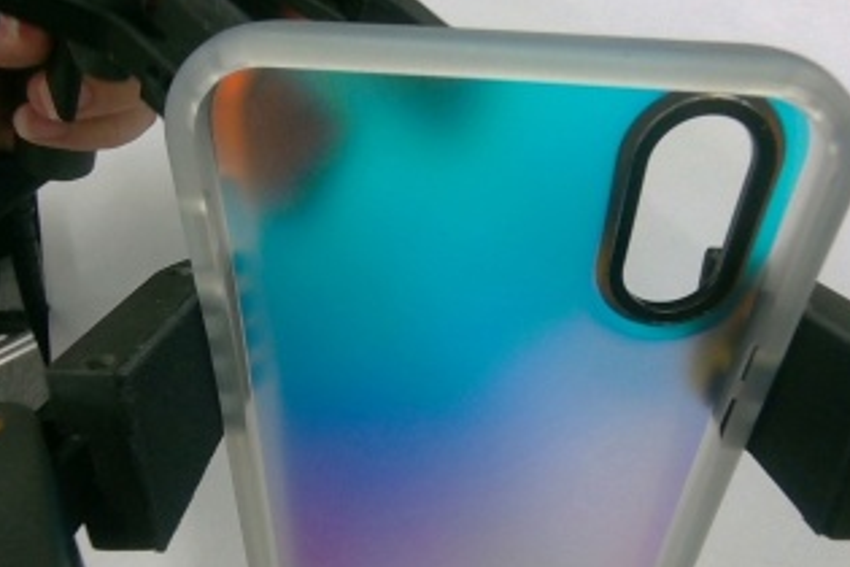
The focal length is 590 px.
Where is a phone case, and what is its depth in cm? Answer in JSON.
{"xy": [492, 411], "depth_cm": 7.7}
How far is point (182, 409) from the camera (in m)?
0.072
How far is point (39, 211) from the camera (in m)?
0.359
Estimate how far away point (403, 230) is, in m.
0.064
